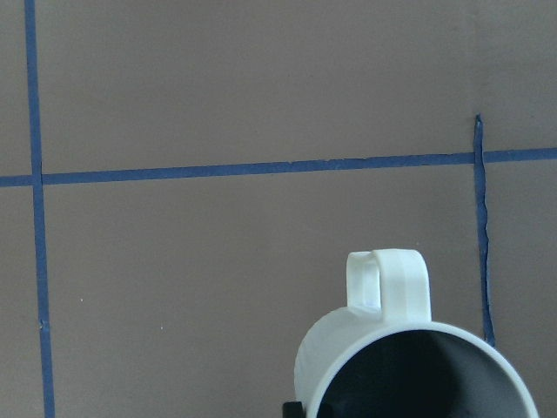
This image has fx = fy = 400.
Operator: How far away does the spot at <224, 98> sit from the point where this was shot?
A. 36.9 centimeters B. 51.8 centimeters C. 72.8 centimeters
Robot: A
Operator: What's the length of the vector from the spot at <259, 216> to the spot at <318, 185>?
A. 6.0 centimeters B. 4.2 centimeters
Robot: A
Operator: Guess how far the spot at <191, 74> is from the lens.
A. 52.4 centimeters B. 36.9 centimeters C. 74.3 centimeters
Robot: B
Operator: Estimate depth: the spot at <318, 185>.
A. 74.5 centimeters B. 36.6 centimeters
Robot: B
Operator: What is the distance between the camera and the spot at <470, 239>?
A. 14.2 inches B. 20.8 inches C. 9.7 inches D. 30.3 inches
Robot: A
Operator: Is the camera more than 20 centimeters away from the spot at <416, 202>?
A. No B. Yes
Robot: B
